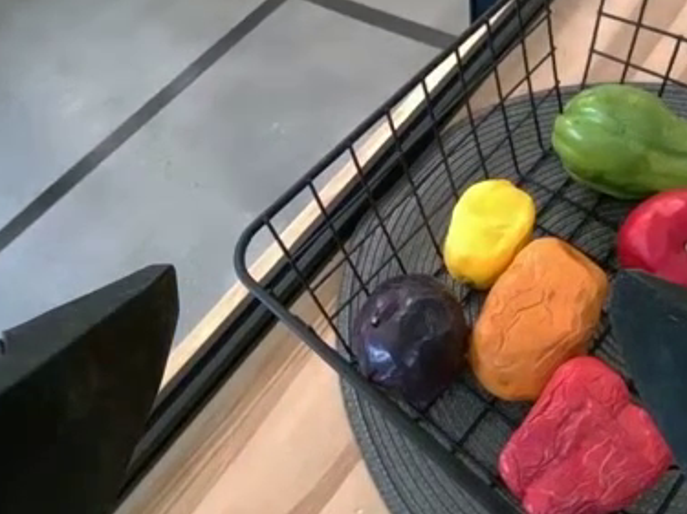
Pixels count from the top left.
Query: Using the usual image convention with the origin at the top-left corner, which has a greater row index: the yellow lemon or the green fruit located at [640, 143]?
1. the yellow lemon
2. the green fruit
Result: 1
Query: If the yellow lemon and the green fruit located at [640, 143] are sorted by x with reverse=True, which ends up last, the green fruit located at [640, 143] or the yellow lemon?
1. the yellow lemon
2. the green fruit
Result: 1
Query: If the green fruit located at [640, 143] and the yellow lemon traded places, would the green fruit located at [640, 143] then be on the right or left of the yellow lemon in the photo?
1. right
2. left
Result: 2
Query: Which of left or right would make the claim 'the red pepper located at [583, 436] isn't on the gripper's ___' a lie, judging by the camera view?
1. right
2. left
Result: 1
